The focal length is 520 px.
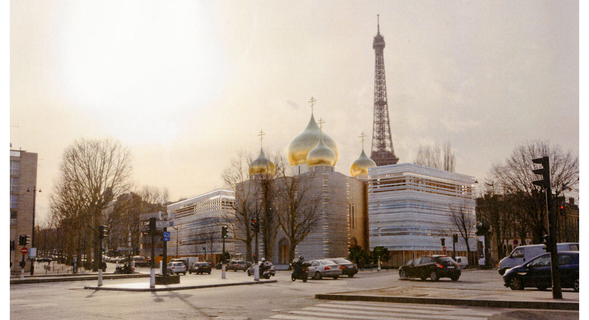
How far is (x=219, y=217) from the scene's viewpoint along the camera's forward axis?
77500mm

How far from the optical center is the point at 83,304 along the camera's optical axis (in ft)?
57.8

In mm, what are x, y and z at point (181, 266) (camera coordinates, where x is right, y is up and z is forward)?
(-9653, -9109, 44500)

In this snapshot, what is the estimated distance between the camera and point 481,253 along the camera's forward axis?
173 feet

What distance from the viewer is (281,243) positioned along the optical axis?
2633 inches

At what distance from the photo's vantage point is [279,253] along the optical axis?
67062 mm

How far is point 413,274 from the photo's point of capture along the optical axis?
95.6ft

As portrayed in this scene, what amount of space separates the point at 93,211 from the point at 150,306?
37352 millimetres

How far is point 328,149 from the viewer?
6631 cm

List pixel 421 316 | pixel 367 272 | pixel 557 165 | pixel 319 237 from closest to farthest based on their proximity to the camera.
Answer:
pixel 421 316 → pixel 557 165 → pixel 367 272 → pixel 319 237

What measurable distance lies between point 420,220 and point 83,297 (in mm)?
44958

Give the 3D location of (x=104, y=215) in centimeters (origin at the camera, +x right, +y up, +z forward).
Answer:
(-2041, -594, 5612)

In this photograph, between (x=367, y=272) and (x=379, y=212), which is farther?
(x=379, y=212)

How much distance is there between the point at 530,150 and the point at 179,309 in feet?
103

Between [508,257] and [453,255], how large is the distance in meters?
13.6

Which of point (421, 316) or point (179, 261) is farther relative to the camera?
point (179, 261)

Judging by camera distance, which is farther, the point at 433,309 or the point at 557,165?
the point at 557,165

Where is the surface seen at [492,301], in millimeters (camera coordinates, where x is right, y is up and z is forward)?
(5540, -3971, 14625)

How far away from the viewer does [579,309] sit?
12.3m

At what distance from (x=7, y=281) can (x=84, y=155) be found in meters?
39.2

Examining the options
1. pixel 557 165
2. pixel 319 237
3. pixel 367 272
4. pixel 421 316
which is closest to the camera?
pixel 421 316

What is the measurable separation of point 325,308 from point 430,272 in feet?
49.7

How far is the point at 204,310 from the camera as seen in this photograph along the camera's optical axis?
48.6 feet
